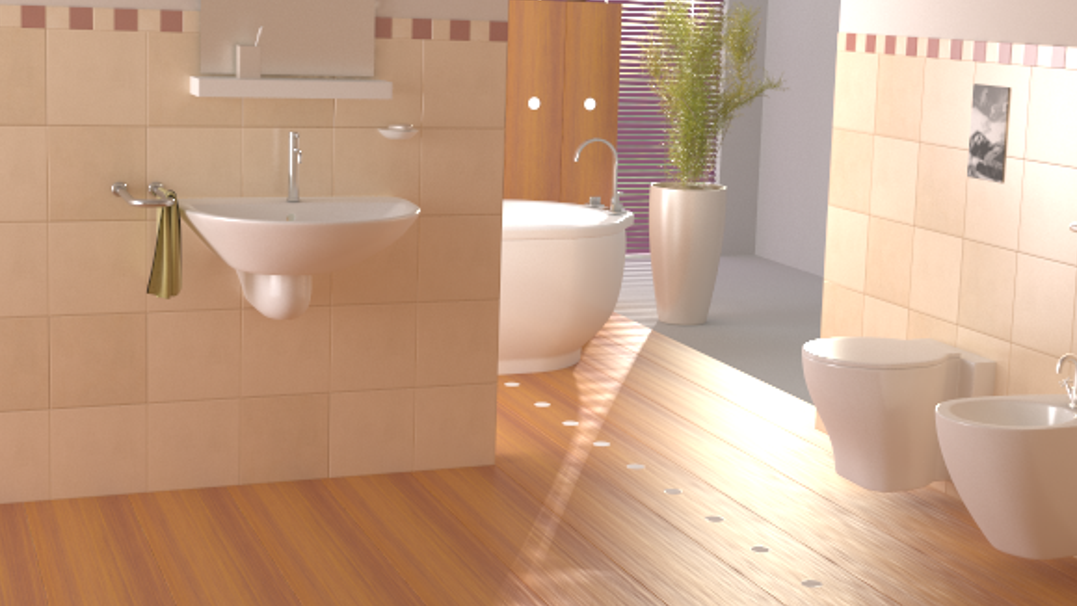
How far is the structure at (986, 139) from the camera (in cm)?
486.6
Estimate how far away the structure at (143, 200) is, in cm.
451.5
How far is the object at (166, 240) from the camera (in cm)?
455.2
